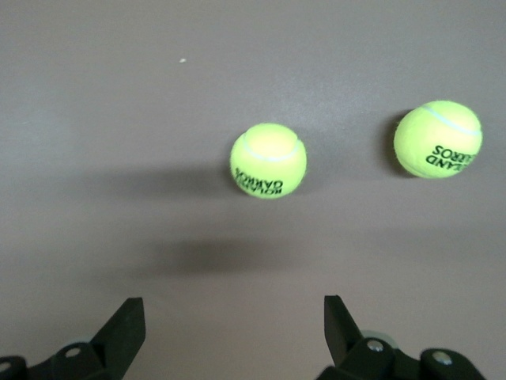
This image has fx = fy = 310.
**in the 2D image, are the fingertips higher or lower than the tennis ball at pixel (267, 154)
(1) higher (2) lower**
(2) lower

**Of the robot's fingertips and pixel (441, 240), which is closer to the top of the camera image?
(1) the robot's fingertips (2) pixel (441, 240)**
(2) pixel (441, 240)

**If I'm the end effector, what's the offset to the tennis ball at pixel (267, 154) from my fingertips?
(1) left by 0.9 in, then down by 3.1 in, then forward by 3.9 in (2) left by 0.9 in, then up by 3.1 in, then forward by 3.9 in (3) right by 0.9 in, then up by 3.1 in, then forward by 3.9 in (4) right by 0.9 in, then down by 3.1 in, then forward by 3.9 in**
(3) right by 0.9 in, then up by 3.1 in, then forward by 3.9 in

